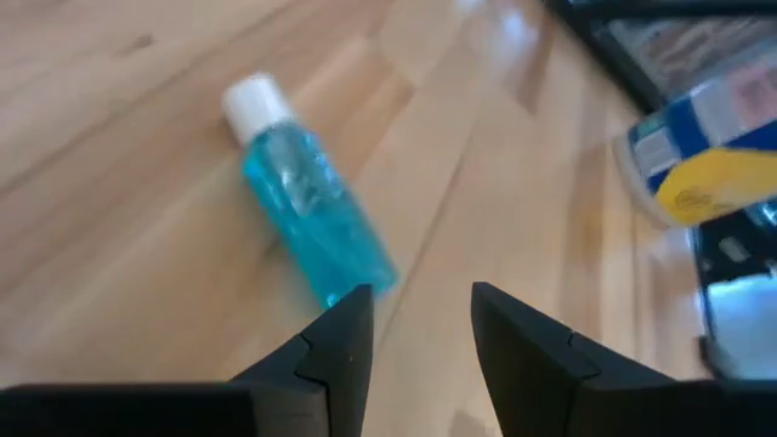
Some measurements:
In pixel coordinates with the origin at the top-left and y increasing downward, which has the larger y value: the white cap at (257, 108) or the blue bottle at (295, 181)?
the blue bottle

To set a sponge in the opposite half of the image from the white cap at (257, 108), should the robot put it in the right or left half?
right

